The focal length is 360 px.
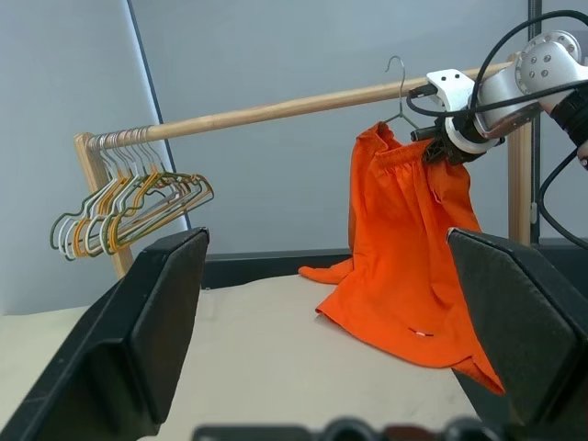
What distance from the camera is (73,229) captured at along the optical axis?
23.34 inches

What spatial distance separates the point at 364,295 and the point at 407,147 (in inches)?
8.79

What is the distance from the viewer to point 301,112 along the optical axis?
615 millimetres

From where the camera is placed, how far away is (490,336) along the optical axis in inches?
3.34

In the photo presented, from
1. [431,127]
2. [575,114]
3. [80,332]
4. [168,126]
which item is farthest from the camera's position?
[168,126]

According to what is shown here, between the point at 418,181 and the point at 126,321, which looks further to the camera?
the point at 418,181

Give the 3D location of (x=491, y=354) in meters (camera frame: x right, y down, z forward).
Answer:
(0.047, 0.031, 0.085)

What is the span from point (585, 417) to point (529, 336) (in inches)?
0.59

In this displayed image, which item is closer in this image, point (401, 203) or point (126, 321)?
point (126, 321)

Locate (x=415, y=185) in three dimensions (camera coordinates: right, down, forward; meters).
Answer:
(0.171, -0.051, 0.503)

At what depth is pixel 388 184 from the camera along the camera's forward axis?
1.767ft

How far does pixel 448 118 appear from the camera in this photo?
0.415 meters

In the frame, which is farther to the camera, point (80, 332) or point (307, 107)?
point (307, 107)

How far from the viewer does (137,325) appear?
0.063 m

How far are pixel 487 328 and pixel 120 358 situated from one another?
0.263 feet

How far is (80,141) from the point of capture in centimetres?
66.8

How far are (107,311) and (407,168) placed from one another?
49.7 centimetres

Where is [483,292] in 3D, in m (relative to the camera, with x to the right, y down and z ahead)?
(0.046, 0.017, 0.087)

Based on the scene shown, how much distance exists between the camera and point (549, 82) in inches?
12.95

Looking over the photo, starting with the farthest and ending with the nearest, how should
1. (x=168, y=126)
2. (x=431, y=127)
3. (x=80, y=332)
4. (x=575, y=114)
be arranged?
(x=168, y=126), (x=431, y=127), (x=575, y=114), (x=80, y=332)

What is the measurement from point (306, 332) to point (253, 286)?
0.196 m

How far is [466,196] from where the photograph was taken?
0.482 m

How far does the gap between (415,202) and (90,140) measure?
1.919 ft
